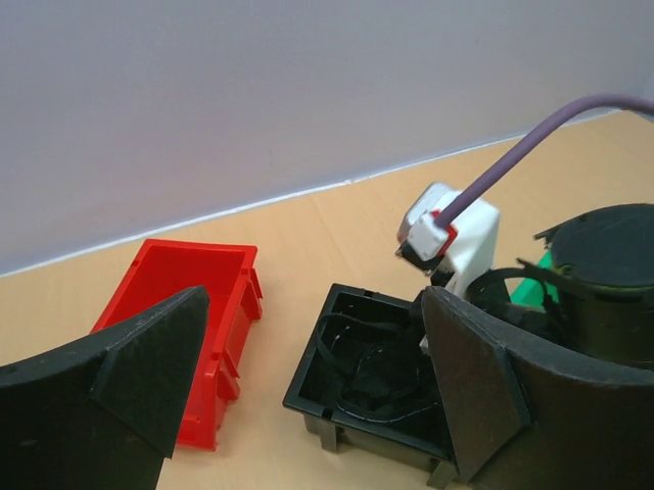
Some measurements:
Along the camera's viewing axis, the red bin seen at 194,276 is 43.0 centimetres out.
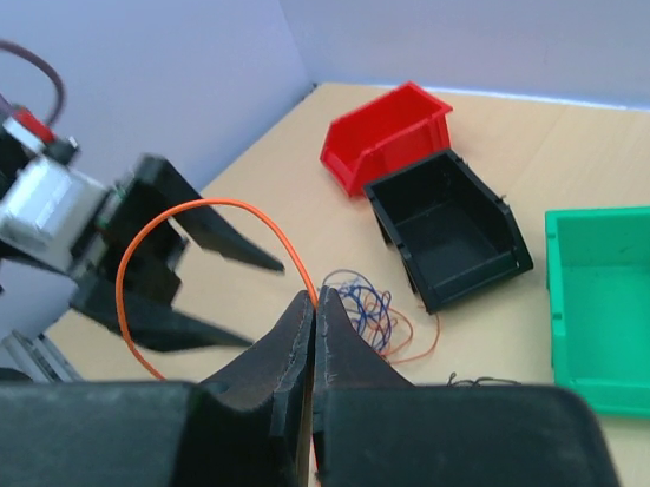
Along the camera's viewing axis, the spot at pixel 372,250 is 60.2 centimetres out.
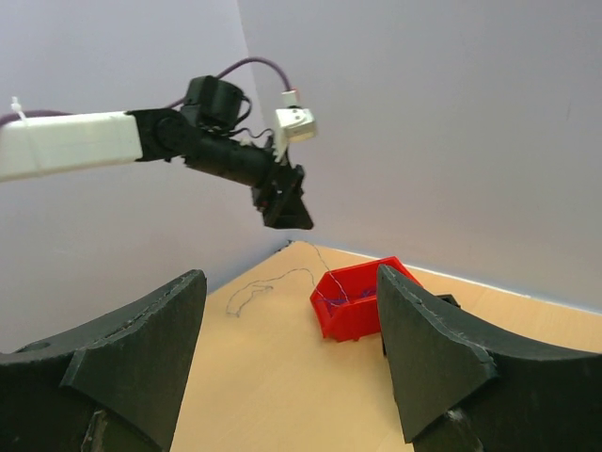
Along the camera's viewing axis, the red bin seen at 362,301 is 59.7 centimetres out.
